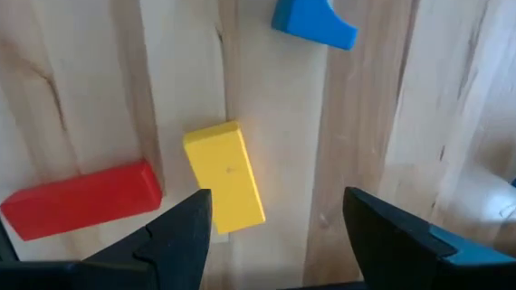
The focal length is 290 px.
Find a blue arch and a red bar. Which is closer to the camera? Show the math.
Blue arch: pixel (312, 22), depth: about 12.3 cm
Red bar: pixel (80, 201), depth: about 15.6 cm
Comparison: 12.3 < 15.6
Closer: blue arch
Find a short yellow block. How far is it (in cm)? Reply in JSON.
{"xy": [224, 178], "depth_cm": 15.6}
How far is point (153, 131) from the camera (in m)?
0.153
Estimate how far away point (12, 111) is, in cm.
14.1
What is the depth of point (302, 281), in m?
0.219
